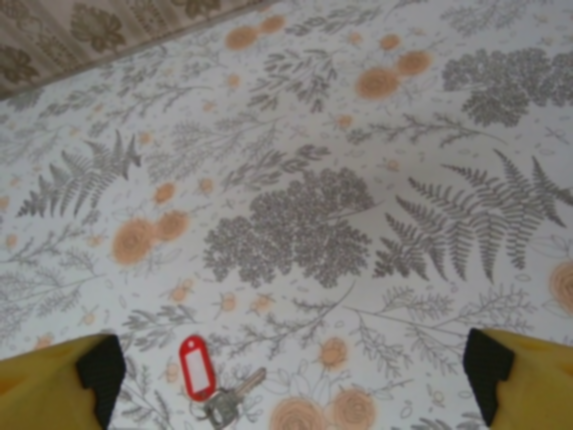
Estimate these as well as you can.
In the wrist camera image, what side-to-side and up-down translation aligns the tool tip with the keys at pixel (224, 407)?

0.048 metres to the left and 0.166 metres down, roughly.

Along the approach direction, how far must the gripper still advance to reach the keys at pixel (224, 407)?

Close to 0.103 metres.

